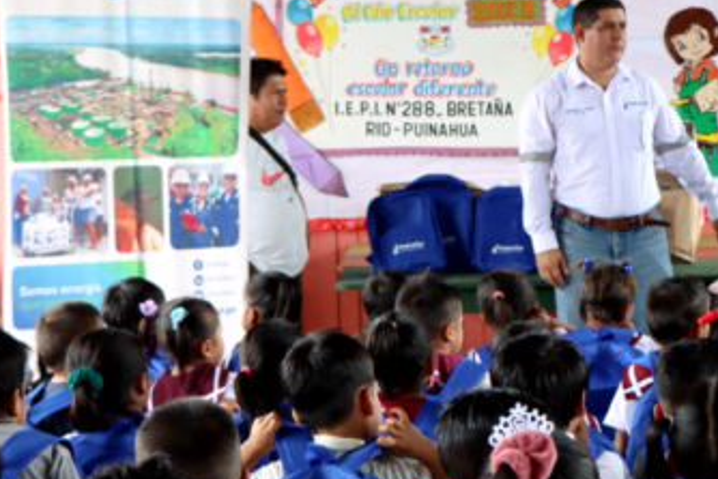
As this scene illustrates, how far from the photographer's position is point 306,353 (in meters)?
2.33

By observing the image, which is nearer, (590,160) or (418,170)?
(590,160)

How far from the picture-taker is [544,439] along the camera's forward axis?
60.1 inches

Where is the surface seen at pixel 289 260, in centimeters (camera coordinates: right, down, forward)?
(-24, 7, 470)

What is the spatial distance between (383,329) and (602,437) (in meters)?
0.47

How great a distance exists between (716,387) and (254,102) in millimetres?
3049

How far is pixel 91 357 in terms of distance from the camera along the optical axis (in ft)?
8.37

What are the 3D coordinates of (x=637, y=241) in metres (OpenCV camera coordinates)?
(0.88, 0.01, 4.21)

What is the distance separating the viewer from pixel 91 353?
2559 mm

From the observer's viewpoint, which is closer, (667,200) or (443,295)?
(443,295)

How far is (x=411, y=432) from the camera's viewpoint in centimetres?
223

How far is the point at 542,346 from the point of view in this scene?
91.5 inches

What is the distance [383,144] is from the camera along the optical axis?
6218mm

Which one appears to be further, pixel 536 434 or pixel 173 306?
pixel 173 306

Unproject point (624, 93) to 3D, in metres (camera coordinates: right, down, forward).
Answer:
(0.85, -0.47, 4.26)

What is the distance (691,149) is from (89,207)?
2.00 metres

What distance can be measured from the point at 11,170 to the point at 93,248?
36 centimetres

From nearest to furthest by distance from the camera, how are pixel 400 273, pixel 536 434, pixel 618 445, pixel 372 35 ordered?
pixel 536 434
pixel 618 445
pixel 400 273
pixel 372 35

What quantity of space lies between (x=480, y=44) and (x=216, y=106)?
6.32ft

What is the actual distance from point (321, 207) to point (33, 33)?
198cm

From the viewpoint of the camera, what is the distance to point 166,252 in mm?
4585

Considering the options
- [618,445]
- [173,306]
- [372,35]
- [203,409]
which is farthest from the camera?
[372,35]

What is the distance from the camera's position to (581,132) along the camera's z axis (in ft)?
13.9
